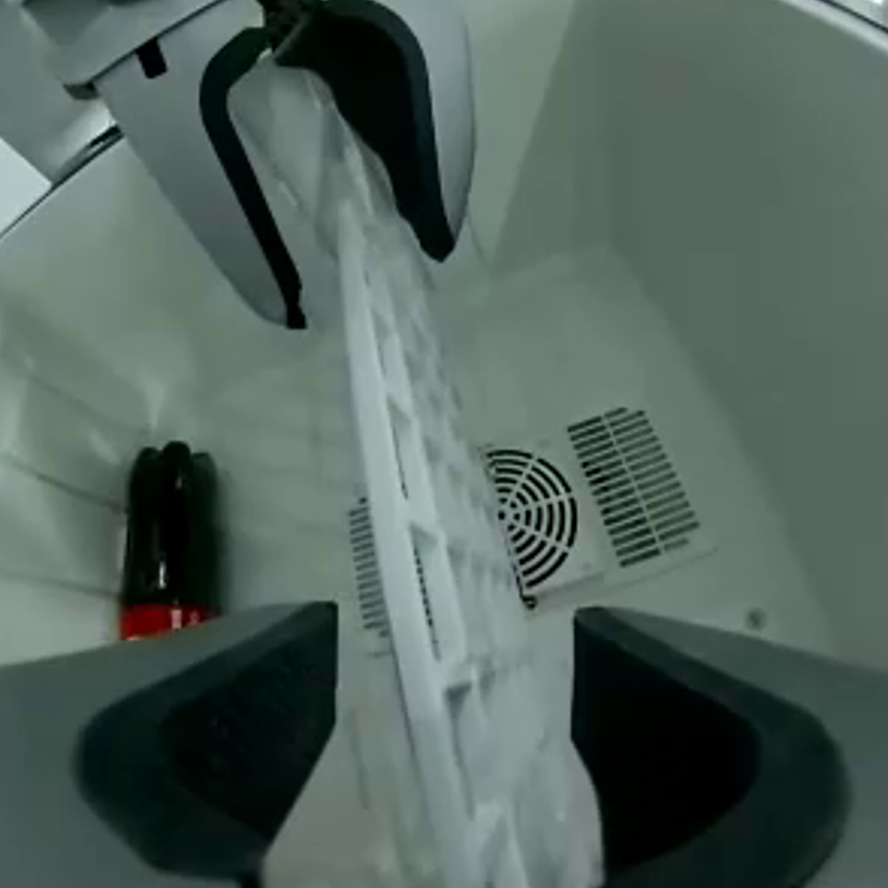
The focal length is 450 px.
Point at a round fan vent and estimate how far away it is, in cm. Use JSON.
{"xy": [539, 496], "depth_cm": 24.8}
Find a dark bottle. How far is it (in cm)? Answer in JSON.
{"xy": [176, 481], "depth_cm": 28.0}
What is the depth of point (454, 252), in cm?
31.0
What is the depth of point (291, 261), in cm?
14.3
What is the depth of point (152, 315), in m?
0.28
